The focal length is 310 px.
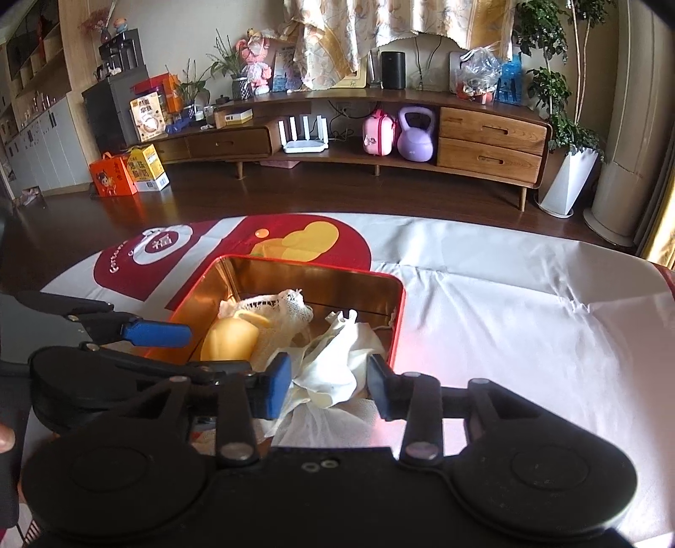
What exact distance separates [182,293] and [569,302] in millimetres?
456

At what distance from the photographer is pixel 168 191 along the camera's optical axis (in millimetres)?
1752

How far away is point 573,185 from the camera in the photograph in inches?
43.63

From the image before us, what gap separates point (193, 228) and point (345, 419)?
409 mm

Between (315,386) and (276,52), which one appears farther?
(276,52)

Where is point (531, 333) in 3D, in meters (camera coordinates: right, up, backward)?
(0.199, -0.046, -0.264)

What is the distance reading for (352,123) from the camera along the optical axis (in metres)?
1.580

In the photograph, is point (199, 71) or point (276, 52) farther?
point (199, 71)

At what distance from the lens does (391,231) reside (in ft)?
1.320

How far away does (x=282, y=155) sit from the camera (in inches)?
60.43

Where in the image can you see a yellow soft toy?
(230,337)

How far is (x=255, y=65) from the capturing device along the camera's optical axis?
4.585 ft

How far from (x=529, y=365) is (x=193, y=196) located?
5.969ft

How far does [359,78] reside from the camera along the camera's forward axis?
133.2 centimetres

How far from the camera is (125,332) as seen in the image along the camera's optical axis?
17.2 centimetres

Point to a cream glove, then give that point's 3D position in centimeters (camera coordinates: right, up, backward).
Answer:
(338, 358), at (0.4, -4.5, -19.5)

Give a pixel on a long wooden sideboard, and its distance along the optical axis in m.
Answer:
(422,127), 1.264 m

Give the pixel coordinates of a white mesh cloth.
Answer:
[279, 314]

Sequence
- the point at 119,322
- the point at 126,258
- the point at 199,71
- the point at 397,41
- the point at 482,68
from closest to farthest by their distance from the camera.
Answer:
the point at 119,322
the point at 126,258
the point at 482,68
the point at 397,41
the point at 199,71

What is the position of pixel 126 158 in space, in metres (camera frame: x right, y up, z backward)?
(-1.354, 0.855, -1.634)

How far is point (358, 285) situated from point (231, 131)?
1565mm
